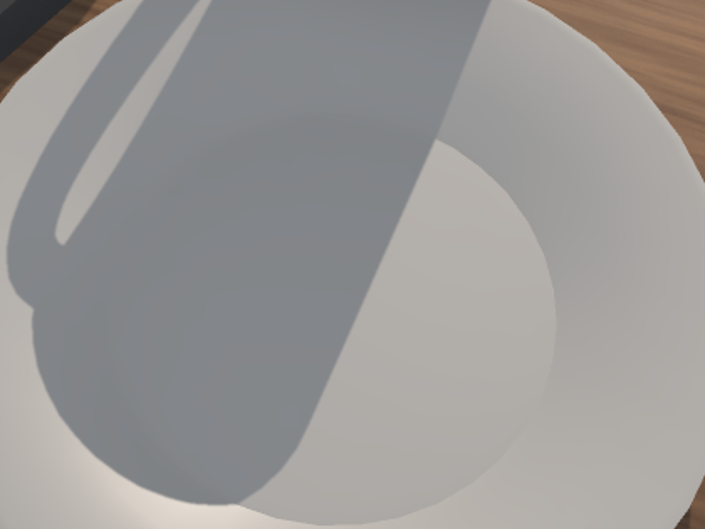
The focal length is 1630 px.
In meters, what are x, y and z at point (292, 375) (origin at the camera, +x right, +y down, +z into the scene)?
(-0.015, 0.028, 0.415)

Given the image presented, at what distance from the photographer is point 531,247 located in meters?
0.434

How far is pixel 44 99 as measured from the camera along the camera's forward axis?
0.431 metres

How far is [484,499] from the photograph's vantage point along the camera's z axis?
1.319 ft

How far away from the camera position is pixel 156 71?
1.448ft

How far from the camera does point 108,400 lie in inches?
16.07

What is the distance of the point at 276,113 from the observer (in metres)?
0.447

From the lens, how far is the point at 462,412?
0.414m

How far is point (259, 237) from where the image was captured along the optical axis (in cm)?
43.1

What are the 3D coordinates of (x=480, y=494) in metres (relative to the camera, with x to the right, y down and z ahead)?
(0.032, 0.057, 0.403)

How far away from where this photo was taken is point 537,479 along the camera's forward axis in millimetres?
403
